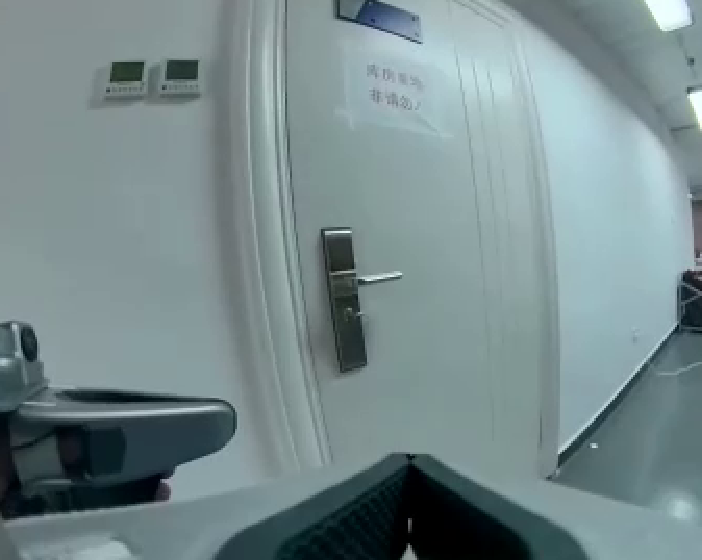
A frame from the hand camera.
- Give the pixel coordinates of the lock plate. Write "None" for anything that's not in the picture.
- <346, 300>
